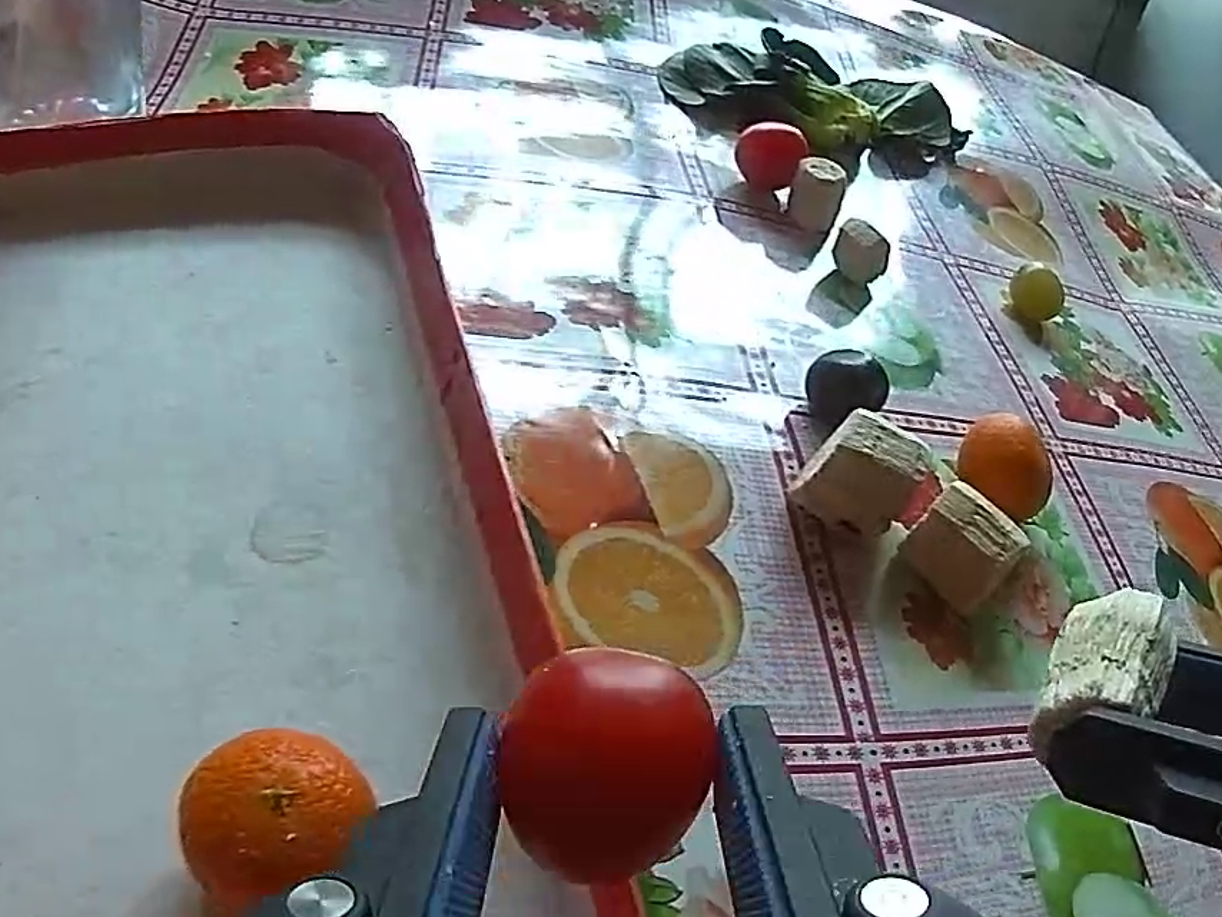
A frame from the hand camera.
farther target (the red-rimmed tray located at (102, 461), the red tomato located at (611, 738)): red-rimmed tray
